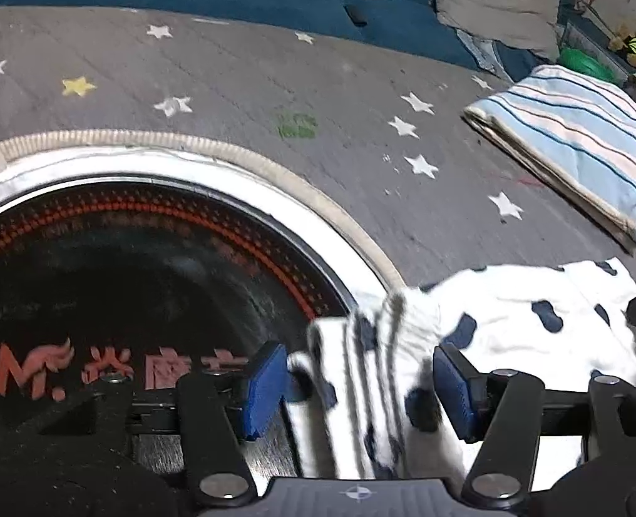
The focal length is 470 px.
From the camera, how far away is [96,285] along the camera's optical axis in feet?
0.66

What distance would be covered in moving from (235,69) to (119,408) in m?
0.31

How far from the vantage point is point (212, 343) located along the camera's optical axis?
0.20 meters

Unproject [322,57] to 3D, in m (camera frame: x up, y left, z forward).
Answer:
(0.180, -0.001, 0.393)

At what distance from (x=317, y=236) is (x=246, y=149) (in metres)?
0.07

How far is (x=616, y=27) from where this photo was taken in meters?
1.72

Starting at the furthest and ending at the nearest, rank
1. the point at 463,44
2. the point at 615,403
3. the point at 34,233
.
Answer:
the point at 463,44 > the point at 34,233 > the point at 615,403

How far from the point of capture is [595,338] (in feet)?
0.71

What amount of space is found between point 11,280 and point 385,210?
216mm

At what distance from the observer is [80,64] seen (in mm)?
294

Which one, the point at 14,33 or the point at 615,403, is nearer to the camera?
the point at 615,403

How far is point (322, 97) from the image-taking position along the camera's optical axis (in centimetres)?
34.8

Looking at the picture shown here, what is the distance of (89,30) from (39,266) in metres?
0.24

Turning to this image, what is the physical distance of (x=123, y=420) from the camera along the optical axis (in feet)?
0.27

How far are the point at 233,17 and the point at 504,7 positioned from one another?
1.21 m

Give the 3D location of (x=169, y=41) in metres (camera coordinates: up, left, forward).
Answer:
(0.177, 0.127, 0.344)

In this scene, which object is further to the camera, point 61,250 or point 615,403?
point 61,250

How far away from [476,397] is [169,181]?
8.19 inches

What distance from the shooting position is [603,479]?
2.17 inches

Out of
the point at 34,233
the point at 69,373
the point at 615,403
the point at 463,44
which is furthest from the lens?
the point at 463,44

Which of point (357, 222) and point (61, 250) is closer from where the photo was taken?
point (61, 250)

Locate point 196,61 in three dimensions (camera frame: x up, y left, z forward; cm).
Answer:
(15.3, 9.8, 33.6)

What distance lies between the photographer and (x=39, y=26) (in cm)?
31.3
